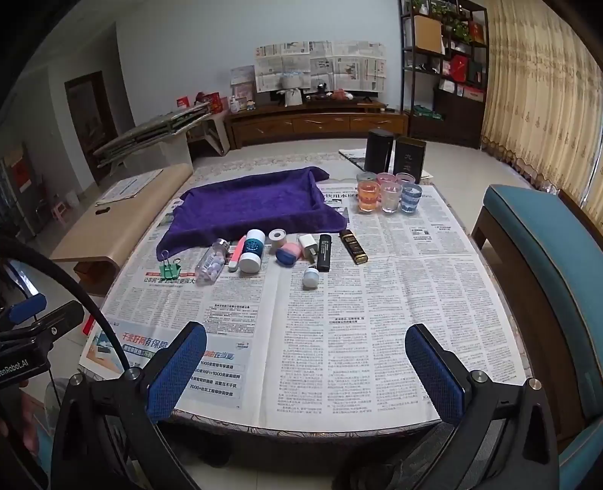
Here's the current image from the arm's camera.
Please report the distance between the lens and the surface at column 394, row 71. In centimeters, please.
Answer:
I'd say 189.6 cm.
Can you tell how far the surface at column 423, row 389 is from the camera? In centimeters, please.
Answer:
Its depth is about 21.3 cm.
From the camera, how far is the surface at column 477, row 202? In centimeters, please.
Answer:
It's 125.4 cm away.
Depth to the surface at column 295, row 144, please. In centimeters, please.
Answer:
Roughly 213.5 cm.
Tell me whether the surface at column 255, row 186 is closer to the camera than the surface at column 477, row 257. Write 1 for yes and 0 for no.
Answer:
0
